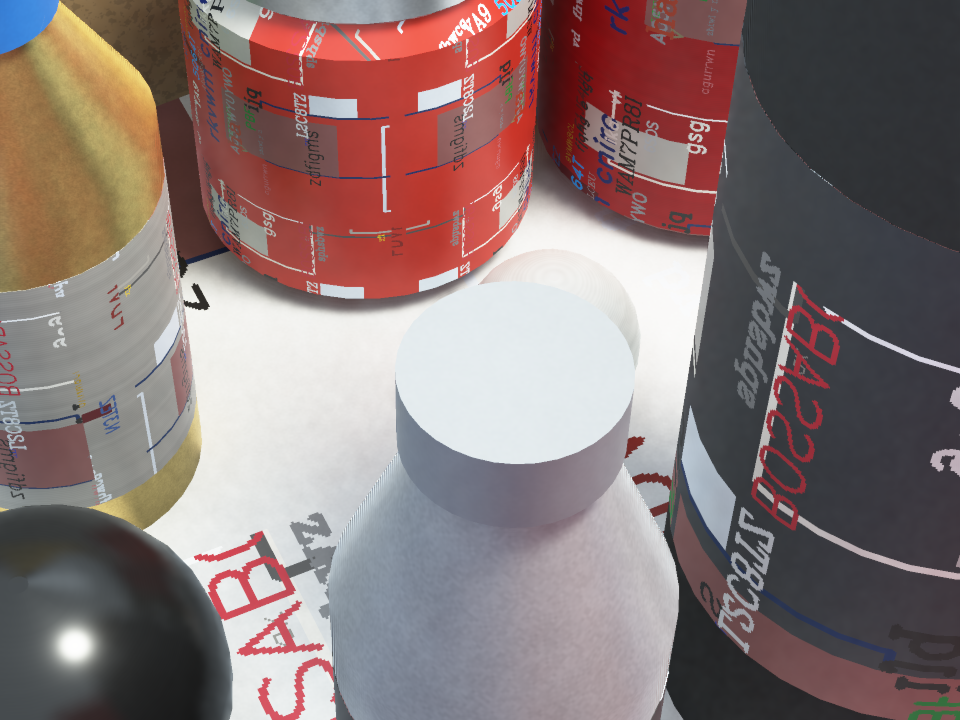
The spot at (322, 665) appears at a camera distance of 16 in.
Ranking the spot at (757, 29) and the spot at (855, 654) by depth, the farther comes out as the spot at (855, 654).
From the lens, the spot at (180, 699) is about 13 in away.
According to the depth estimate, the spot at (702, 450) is 13 in from the camera.
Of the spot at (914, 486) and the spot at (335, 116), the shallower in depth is the spot at (914, 486).
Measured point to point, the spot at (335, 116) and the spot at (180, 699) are 5 in apart.
